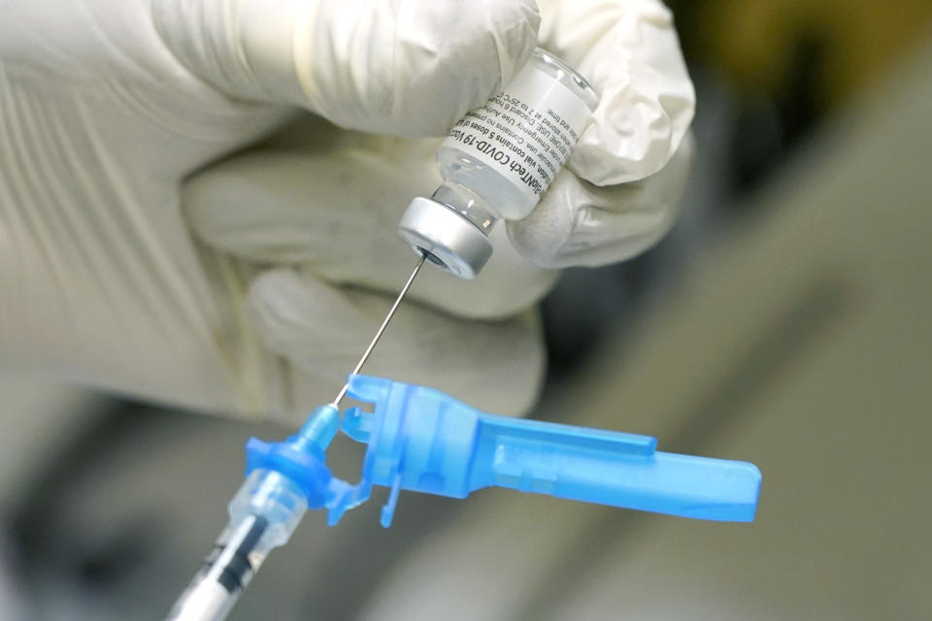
Can u tell how long the blue needle safety shield is
A) 3 cm
B) 6 cm
B
What's the depth to the vial label?
A) 17 cm
B) 27 cm
A
